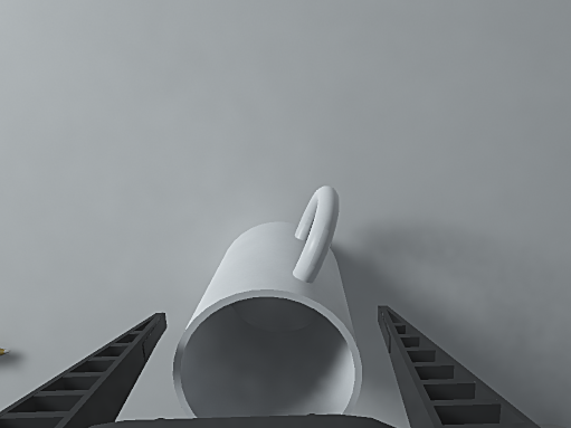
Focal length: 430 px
**Report the point-to-point distance between the mug at <273, 333> and the spot at pixel <466, 73>.
(A) 20 centimetres (B) 4 centimetres (C) 9 centimetres**
(A) 20 centimetres

**Report the point-to-point distance between the spot at pixel <262, 111> and the spot at pixel <415, 253>.
(A) 13 centimetres (B) 36 centimetres (C) 25 centimetres (D) 18 centimetres**
(A) 13 centimetres

**Report the point-to-point distance between the spot at pixel <535, 168> and the spot at pixel <220, 379>.
(A) 67 centimetres (B) 22 centimetres (C) 38 centimetres (D) 117 centimetres**
(B) 22 centimetres

**Report the point-to-point distance between the spot at pixel <228, 389> and the spot at pixel <511, 91>.
(A) 14 centimetres (B) 23 centimetres**
(B) 23 centimetres

**camera to the mug at <273, 333> distance pls
(A) 28 centimetres (B) 119 centimetres (C) 245 centimetres (D) 58 centimetres**
(A) 28 centimetres

